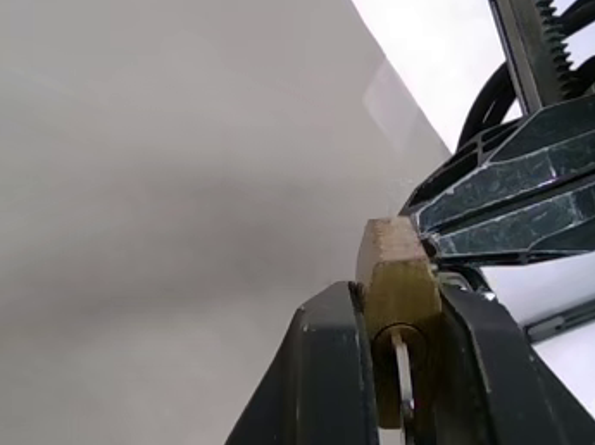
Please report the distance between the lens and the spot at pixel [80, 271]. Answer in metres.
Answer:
0.233m
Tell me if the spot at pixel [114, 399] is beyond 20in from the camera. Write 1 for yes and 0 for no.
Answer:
0
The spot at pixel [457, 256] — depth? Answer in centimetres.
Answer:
10.6cm
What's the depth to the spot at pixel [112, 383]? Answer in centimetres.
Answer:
22.2cm
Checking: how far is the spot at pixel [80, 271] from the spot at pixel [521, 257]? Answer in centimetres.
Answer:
16.2cm
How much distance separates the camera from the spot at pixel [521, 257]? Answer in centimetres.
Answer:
11.7cm
